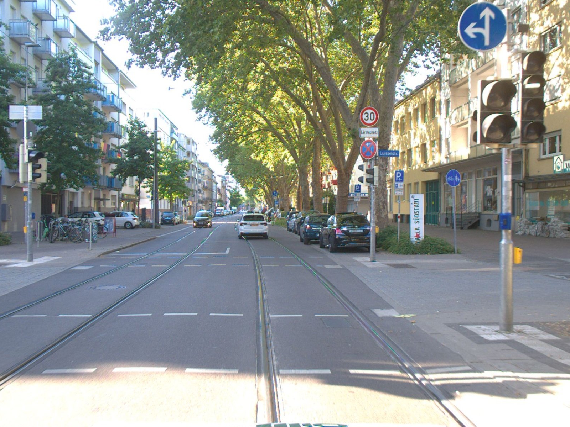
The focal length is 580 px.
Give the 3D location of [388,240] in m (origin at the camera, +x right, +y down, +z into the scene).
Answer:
(4.06, 1.03, 22.78)

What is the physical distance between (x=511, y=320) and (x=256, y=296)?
439 cm

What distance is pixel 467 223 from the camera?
133 feet

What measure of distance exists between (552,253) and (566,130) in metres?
12.5

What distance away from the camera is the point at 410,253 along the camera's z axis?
20490 millimetres

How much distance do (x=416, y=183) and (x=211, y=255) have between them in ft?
135

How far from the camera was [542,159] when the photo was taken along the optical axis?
107ft

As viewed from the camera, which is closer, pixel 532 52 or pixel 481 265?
pixel 532 52

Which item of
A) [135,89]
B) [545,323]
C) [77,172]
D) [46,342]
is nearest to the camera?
[46,342]

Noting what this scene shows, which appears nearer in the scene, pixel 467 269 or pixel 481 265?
pixel 467 269

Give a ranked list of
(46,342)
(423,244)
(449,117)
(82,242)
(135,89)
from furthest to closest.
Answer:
(135,89)
(449,117)
(82,242)
(423,244)
(46,342)

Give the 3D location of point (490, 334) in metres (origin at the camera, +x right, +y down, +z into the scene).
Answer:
(2.53, 1.42, 7.16)

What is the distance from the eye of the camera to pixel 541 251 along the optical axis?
2117 cm

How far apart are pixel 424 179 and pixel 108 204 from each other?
33.3 m

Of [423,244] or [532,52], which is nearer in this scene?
[532,52]

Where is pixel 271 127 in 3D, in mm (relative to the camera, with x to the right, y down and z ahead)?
(-1375, -8717, 60991)

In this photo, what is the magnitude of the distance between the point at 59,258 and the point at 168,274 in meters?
6.93

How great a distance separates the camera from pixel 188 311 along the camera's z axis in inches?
353

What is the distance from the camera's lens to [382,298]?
10.3 m

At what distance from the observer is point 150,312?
8.97 m

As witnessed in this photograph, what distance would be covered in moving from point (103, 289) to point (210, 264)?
5.32 meters

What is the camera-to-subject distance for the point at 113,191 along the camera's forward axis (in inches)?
2545

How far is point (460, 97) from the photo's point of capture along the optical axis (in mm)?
46116
